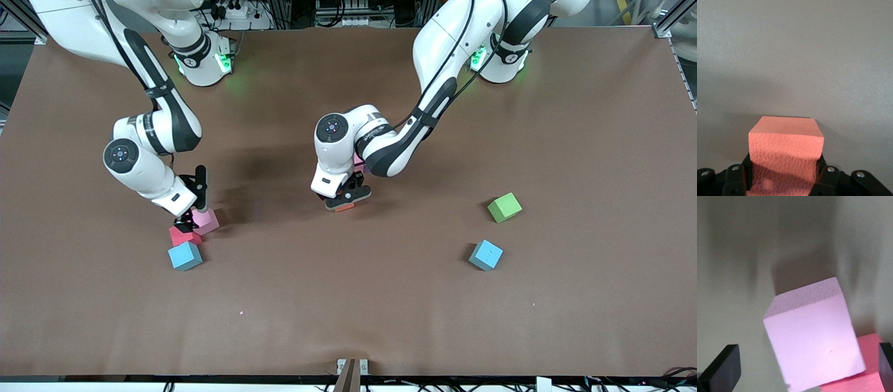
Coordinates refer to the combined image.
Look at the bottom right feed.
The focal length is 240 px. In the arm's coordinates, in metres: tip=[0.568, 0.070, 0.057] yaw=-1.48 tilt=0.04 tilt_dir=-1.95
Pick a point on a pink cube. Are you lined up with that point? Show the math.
Pink cube: at (813, 334)
Where the gripper would land: (810, 343)
Error right in the picture ≈ 0.003 m
Error up in the picture ≈ 0.007 m
Picture right, in the arm's axes = (cos(yaw), sin(yaw)) = (cos(-1.48), sin(-1.48)) = (0.091, -0.996)
Picture up, in the arm's axes = (-sin(yaw), cos(yaw)) = (0.996, 0.091)
Move = error right · picture right + error up · picture up = 0.003 · (0.091, -0.996) + 0.007 · (0.996, 0.091) = (0.007, -0.002) m
New position = tip + move = (0.568, 0.070) + (0.007, -0.002) = (0.575, 0.068) m
Distance to move = √(0.007² + (-0.002)²) = 0.007 m
Lined up (within 0.02 m)? 0.007 < 0.02, so yes
